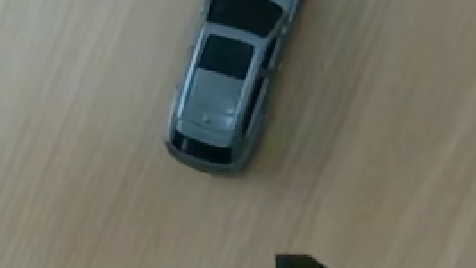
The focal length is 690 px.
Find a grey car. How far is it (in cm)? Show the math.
Position in the image: (234, 56)
Opposite edges: (194, 42), (276, 67)
Size in the image = √((276 − 194)² + (67 − 42)²) = 86 px
True size ≈ 2.3 cm
Distance = focal length × true size / size in the image = 690 × 2.3 / 86 = 18.5 cm
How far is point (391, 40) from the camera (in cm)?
19.3
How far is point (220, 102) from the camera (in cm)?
18.6
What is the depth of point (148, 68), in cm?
21.7
